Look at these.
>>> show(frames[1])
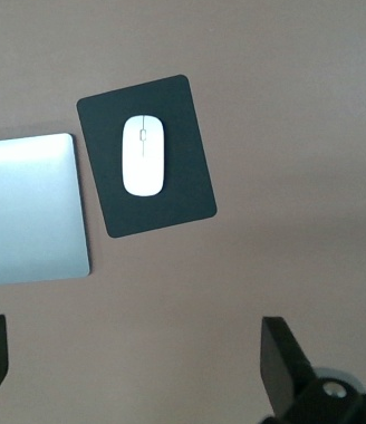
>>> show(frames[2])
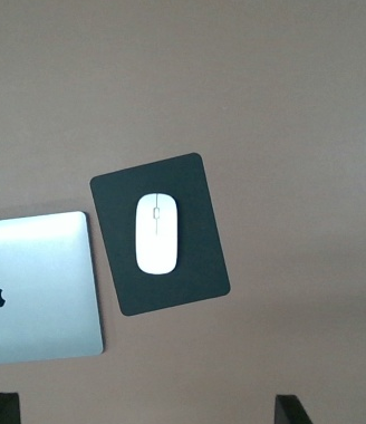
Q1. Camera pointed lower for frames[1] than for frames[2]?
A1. yes

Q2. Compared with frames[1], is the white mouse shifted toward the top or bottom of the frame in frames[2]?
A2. bottom

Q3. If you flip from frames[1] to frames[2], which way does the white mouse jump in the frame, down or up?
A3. down

